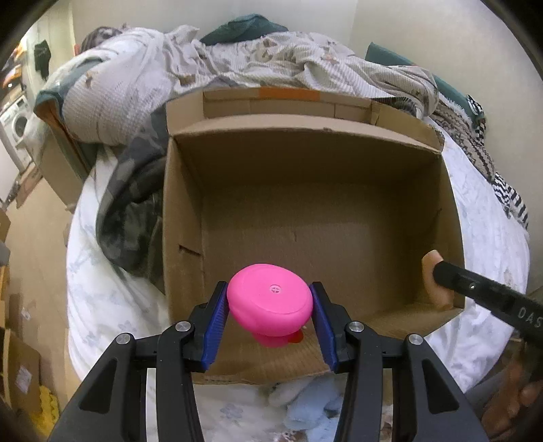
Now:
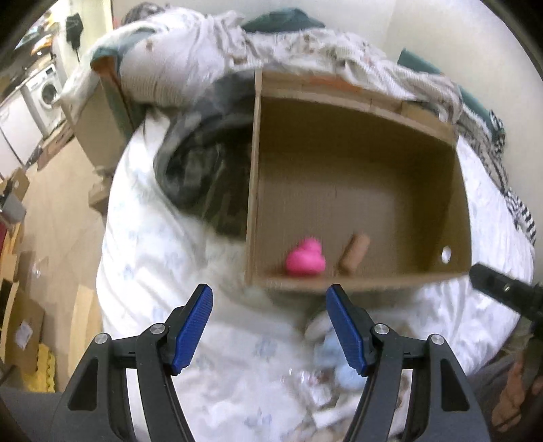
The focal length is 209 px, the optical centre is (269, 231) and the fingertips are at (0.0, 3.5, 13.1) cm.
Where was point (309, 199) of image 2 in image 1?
[263, 246]
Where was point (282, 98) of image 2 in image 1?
[202, 132]
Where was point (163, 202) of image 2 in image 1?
[111, 265]
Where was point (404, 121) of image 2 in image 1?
[373, 132]
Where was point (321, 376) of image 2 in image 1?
[294, 434]
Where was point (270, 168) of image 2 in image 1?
[215, 213]
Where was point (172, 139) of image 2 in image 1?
[107, 192]
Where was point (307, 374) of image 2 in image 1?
[279, 434]
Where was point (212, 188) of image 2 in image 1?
[152, 248]
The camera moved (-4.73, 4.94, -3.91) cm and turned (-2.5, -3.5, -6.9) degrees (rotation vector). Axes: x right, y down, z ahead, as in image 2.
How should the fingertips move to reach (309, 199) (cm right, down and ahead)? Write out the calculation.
In image 1: (263, 246)
Lens distortion: small
With the camera's turn undone = (263, 246) rotated by (2.5, 3.5, 6.9) degrees = (275, 237)
Parallax in y = 237 - 199 = 38 px
Pixels from centre = 237 - 231 = 6 px
Depth = (focal length × move down - pixels from centre × move ahead) / parallax = (209 × 4.94 - 6 × (-3.91)) / 38 = (1032.46 - (-23.46)) / 38 = 1055.92 / 38 = 27.8 cm
Right of the camera = (x - centre x) × depth / focal length = (309 - 269) × 27.8 / 209 = 5.3 cm
Down from the camera = (y - centre y) × depth / focal length = (199 - 231) × 27.8 / 209 = -4.3 cm
From the fingertips = (right, down, depth) - fingertips = (5.3, -4.3, 27.8) - (0.0, 3.5, 13.1) = (5.3, -7.8, 14.7) cm
Between the fingers? no
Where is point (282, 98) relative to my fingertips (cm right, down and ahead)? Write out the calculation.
In image 1: (202, 132)
Lens distortion: too large to triangulate
Depth by eye ≈ 18.1 cm
Right of the camera ≈ 1.4 cm
Down from the camera ≈ -13.5 cm
From the fingertips = (right, down, depth) - fingertips = (1.4, -13.5, 18.1) - (0.0, 3.5, 13.1) = (1.4, -17.0, 5.0) cm
Between the fingers? no
